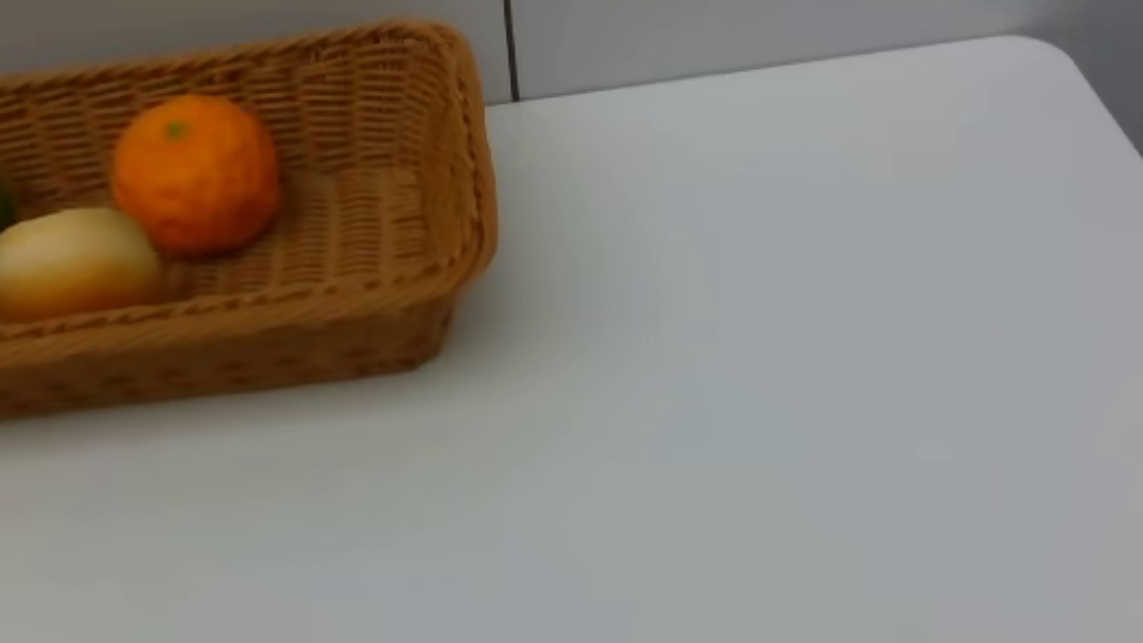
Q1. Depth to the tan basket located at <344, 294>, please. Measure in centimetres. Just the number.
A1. 48.5

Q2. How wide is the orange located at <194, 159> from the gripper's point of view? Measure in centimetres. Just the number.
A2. 7.0

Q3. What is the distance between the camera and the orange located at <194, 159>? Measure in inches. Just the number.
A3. 22.2

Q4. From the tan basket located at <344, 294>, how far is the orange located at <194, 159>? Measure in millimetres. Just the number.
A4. 125

